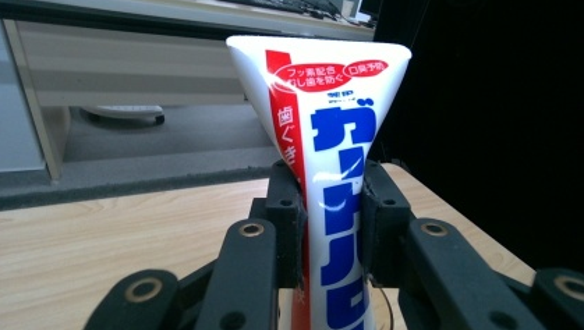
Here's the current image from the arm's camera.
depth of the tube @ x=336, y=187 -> 8.9 cm
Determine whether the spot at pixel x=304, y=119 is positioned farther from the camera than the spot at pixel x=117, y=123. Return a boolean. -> false
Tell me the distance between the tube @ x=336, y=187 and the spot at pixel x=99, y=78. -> 136.0 cm
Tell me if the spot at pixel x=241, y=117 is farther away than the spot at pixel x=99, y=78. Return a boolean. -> true
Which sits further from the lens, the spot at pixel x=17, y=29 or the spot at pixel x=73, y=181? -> the spot at pixel x=73, y=181
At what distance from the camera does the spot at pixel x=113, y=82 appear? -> 119.5 cm
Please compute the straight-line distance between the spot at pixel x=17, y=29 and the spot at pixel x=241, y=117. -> 130.4 cm
